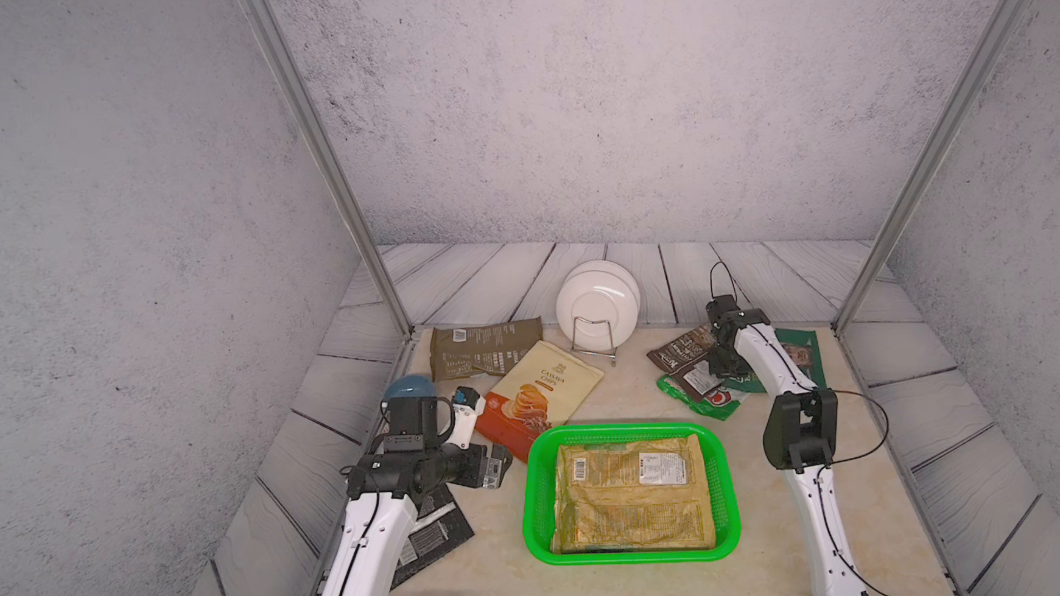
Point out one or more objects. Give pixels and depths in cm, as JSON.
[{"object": "tan kraft chips bag", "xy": [643, 494], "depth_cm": 88.6}, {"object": "green plastic basket", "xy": [540, 455], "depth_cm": 89.4}, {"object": "blue bowl", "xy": [411, 387], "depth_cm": 106.6}, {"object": "cassava chips bag", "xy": [545, 386], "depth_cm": 107.9}, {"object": "wire plate stand", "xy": [613, 354], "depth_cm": 114.4}, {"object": "black snack bag", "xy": [441, 525], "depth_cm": 88.4}]
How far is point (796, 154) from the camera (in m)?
0.927
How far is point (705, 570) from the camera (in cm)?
83.4
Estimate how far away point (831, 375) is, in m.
1.133
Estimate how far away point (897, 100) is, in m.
0.850
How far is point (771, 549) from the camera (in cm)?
86.2
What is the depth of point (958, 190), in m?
0.866
